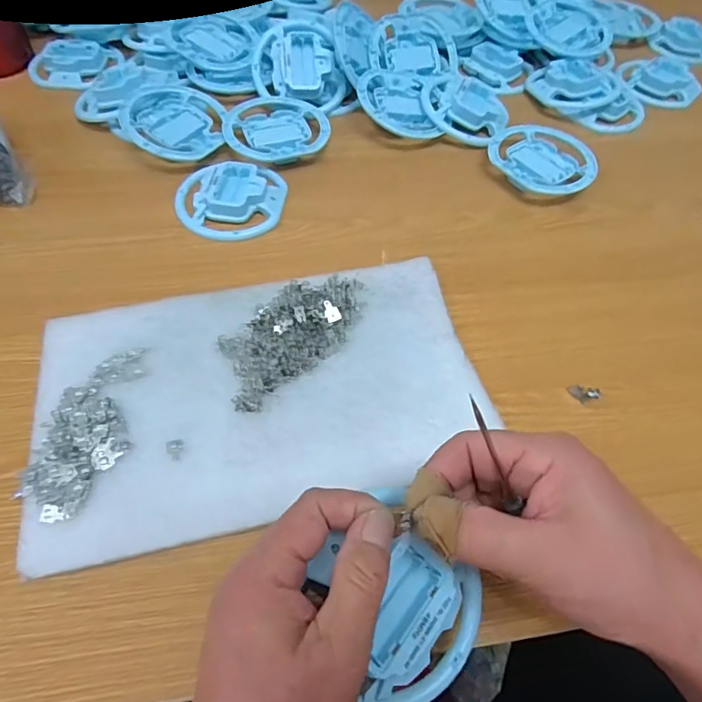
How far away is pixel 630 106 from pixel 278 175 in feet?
1.435

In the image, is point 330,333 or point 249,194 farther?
point 249,194

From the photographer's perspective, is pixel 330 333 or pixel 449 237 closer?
pixel 330 333

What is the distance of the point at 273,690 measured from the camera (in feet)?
0.598

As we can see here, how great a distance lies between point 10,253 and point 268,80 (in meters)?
0.317

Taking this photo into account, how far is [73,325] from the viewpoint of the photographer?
1.275 ft

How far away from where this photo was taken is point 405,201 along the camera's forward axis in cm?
49.4

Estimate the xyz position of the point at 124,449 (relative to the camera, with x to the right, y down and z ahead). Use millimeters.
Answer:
(-149, 64, 331)

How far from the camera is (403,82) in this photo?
566mm

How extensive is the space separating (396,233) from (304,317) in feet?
0.460

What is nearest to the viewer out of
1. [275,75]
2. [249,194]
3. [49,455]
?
[49,455]

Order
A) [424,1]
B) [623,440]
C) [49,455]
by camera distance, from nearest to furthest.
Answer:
[49,455] → [623,440] → [424,1]

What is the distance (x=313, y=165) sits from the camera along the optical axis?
0.516m

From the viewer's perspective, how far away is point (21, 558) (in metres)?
0.292

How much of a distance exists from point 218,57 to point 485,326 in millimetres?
439

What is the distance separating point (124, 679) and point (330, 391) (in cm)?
20.3

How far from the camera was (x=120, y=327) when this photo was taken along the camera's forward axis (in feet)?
1.268

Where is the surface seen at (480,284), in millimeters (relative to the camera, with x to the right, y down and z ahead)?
(111, -57, 433)

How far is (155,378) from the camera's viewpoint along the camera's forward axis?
360 mm

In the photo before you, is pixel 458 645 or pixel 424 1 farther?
pixel 424 1

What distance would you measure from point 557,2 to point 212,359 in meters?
0.650

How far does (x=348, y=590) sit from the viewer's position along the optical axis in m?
0.206

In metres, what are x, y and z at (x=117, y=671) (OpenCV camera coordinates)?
(-0.127, 0.175, 0.274)
